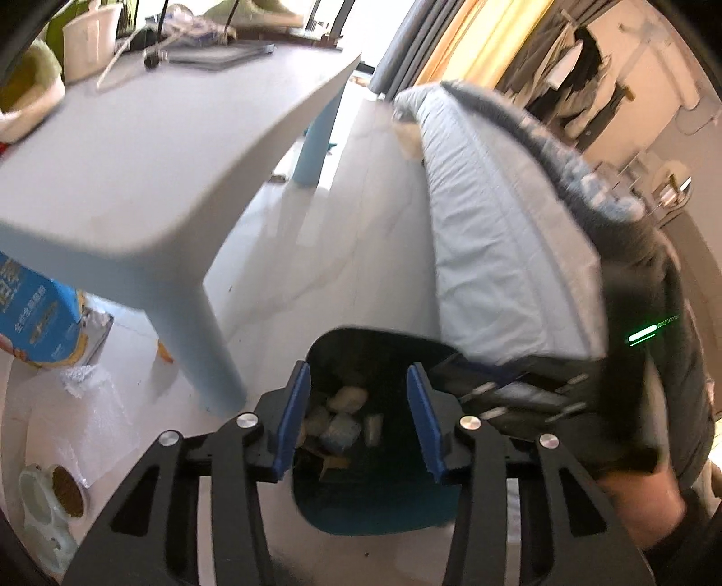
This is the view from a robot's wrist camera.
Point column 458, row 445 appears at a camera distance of 0.07 m.
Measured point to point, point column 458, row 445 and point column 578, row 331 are 0.27 m apart.
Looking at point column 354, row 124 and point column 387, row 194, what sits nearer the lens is point column 387, row 194.
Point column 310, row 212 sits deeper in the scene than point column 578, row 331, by 0.51 m.
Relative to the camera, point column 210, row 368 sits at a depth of 0.24 m.
